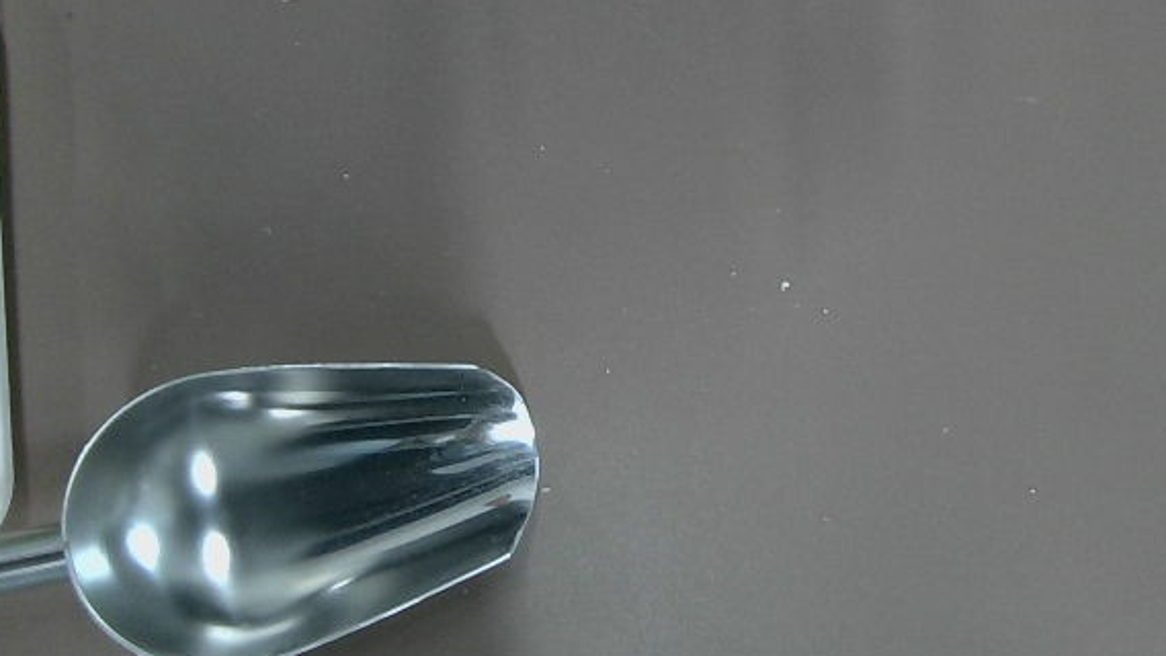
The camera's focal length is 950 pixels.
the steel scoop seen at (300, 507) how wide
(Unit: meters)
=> Around 0.093 meters.
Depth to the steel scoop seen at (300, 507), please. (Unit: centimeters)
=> Around 31.4 centimeters.
